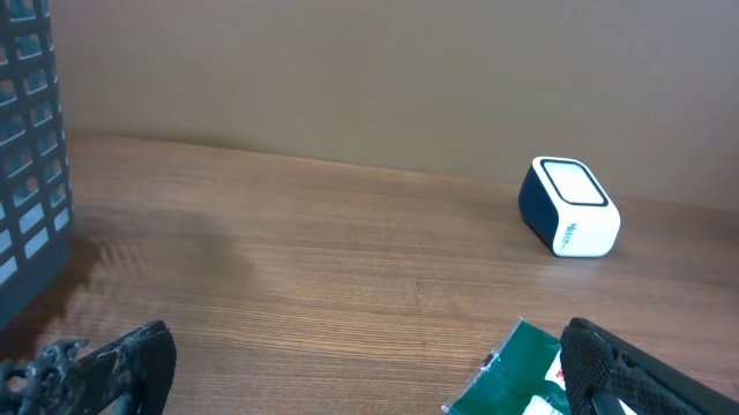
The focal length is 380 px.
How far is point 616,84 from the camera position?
1.859 ft

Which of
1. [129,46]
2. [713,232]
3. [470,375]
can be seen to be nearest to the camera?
[470,375]

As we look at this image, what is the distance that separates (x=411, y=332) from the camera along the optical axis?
0.325 m

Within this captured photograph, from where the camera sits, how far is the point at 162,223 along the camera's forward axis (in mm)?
411

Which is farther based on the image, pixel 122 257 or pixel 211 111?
pixel 211 111

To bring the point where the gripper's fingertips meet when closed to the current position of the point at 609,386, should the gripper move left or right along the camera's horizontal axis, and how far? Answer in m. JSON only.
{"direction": "right", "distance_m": 0.046}

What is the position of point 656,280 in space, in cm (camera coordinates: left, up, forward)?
(-34.6, -8.7, 44.8)

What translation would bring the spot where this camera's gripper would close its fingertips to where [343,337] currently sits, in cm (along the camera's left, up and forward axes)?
(2.1, -7.3, 21.5)

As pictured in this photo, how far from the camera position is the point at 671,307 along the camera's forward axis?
407 millimetres

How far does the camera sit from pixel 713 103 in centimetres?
58.2

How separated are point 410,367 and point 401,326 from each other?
4.1 centimetres

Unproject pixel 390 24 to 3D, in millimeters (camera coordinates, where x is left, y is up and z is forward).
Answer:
(-29, 257, 522)

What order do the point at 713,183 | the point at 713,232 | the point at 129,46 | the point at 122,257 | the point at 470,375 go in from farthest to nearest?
the point at 713,183
the point at 713,232
the point at 129,46
the point at 122,257
the point at 470,375

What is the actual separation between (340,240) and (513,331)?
0.202 meters

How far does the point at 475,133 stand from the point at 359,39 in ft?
0.756

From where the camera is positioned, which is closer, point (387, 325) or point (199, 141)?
point (387, 325)

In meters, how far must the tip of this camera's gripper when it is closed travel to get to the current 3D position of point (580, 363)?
0.048

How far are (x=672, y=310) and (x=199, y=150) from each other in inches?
25.70

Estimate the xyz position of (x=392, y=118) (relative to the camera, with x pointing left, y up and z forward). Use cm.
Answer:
(-3.4, 14.2, 59.0)

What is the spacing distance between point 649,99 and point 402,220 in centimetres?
44.6

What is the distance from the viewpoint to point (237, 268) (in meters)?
0.365

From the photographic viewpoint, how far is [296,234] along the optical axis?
0.426 meters

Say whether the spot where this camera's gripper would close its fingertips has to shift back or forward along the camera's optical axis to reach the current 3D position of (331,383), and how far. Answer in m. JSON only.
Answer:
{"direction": "forward", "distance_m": 0.177}

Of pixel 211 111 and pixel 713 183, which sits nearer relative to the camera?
pixel 211 111

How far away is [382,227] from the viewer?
1.522 feet

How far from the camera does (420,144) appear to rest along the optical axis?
24.13 inches

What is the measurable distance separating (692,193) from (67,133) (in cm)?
105.3
